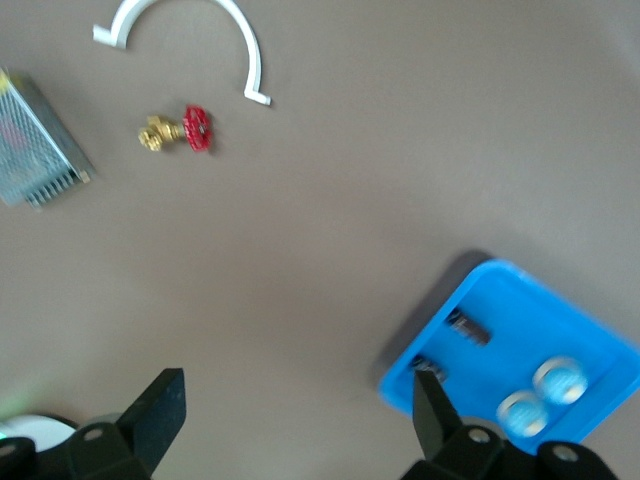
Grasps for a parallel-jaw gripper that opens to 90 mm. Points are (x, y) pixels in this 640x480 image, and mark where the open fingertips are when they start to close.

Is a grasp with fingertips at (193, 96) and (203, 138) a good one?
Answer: No

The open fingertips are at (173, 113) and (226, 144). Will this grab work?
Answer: Yes

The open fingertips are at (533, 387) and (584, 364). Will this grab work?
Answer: Yes

